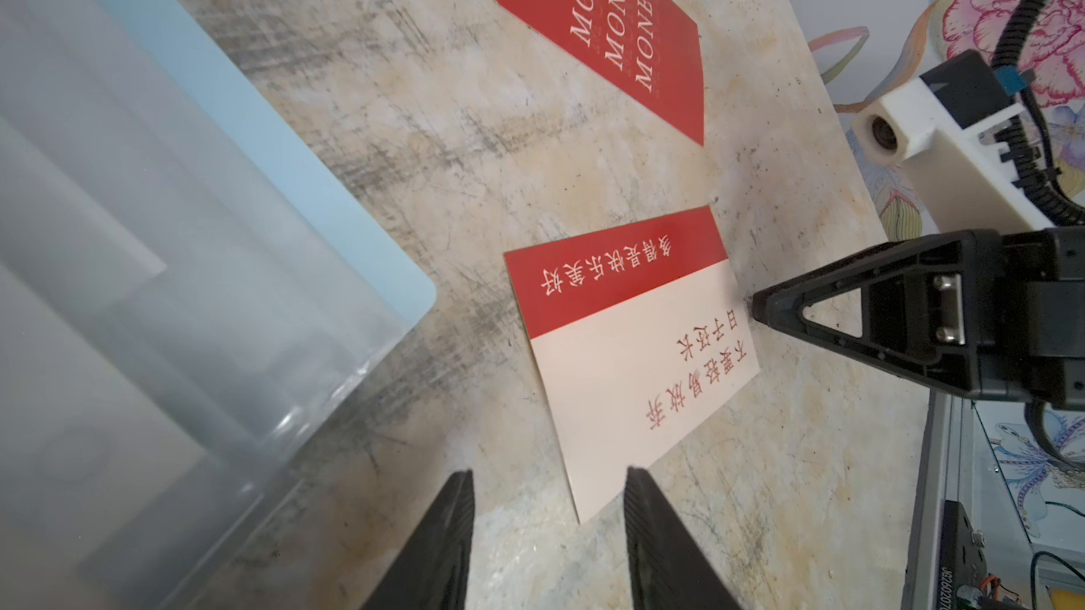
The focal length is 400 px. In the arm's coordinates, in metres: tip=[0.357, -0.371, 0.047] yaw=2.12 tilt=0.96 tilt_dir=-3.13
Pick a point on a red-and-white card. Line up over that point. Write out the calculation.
Red-and-white card: pixel (631, 305)
Where the gripper would land: (485, 475)
Error right in the picture ~ 0.067 m
Error up in the picture ~ 0.058 m
Picture right, in the arm's axes = (cos(yaw), sin(yaw)) = (cos(2.12), sin(2.12)) = (-0.522, 0.853)
Picture up, in the arm's axes = (-sin(yaw), cos(yaw)) = (-0.853, -0.522)
Move = error right * picture right + error up * picture up = 0.067 * (-0.522, 0.853) + 0.058 * (-0.853, -0.522) = (-0.084, 0.027) m
Goal = tip + move = (0.357, -0.371) + (-0.084, 0.027) = (0.273, -0.344) m
Distance to move = sqrt((-0.084)**2 + 0.027**2) = 0.088 m
Lined up to begin with (within 0.02 m)? 0.088 >= 0.02, so no
